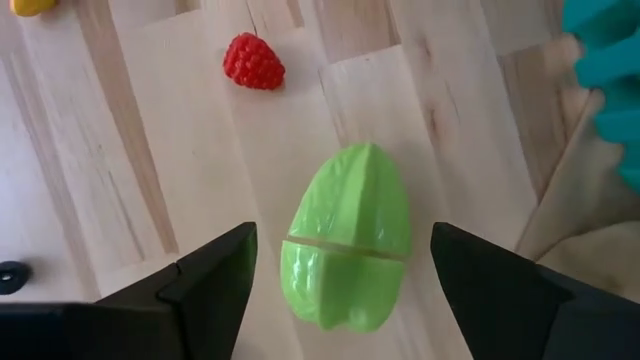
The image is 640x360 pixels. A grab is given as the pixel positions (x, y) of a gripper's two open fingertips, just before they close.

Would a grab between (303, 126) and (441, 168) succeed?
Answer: No

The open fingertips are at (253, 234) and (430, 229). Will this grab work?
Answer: Yes

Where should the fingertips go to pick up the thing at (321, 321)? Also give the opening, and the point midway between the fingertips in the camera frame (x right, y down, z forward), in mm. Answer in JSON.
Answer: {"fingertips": [[274, 199], [421, 255]], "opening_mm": 71, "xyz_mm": [12, 20, 146]}

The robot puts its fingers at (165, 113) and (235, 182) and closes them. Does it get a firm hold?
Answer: No

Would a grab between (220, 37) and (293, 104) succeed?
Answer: Yes

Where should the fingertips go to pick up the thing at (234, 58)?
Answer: [[213, 94], [299, 49]]

